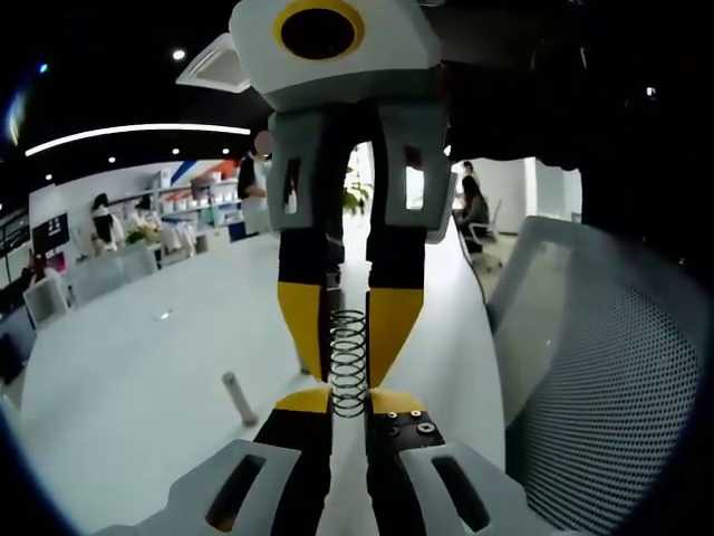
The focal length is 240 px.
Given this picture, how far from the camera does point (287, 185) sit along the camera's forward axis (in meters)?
0.098

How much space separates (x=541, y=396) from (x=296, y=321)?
222 millimetres

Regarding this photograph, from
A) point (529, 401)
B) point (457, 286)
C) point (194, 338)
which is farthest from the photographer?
point (457, 286)

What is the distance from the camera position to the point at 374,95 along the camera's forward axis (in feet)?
0.270

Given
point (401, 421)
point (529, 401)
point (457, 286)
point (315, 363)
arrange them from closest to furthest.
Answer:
point (401, 421)
point (315, 363)
point (529, 401)
point (457, 286)

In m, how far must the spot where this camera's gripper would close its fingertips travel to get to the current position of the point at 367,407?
0.018

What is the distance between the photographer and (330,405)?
0.094 meters

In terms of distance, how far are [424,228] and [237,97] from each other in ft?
13.811

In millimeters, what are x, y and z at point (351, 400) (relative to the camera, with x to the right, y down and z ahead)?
(-1, 59, 103)

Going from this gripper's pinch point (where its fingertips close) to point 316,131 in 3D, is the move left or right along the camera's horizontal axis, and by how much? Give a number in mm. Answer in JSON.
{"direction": "left", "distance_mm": 21}

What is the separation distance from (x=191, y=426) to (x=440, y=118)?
0.971 ft

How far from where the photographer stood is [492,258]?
3.074 m

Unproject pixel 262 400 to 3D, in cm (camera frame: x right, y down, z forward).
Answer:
(-9.2, 12.2, 19.9)

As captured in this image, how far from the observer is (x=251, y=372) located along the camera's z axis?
0.240 meters

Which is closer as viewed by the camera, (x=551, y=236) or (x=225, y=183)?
(x=551, y=236)

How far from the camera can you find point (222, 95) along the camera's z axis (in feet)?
7.783

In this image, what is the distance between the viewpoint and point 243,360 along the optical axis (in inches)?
10.33

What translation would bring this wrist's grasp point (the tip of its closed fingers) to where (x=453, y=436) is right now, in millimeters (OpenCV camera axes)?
(76, 70, 32)

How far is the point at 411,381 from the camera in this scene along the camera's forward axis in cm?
21.9

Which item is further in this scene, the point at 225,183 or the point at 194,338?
the point at 225,183

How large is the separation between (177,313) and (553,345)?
2.035 feet

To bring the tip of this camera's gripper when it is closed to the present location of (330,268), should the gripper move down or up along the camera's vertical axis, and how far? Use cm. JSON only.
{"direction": "up", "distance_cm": 6.2}

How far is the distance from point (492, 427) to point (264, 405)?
0.209m

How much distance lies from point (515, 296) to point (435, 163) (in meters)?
0.298

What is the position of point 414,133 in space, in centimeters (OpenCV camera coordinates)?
(2.5, -6.0, 8.4)

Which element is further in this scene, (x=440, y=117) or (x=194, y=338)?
(x=194, y=338)

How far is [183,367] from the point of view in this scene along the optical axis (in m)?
0.236
